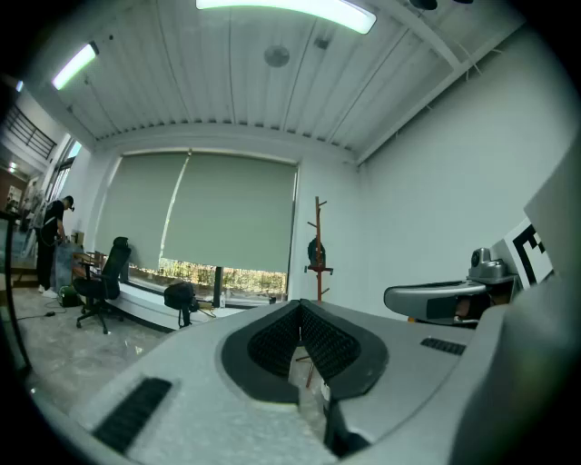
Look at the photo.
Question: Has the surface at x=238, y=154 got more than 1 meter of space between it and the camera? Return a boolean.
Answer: true

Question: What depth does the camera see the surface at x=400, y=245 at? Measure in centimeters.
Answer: 128.1 centimeters

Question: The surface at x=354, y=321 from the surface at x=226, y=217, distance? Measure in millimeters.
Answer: 1853 millimeters

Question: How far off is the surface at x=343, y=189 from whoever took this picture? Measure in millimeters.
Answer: 1932 millimeters

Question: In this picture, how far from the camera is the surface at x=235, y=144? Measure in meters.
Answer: 1.707 meters

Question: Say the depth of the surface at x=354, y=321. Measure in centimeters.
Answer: 7.0 centimeters

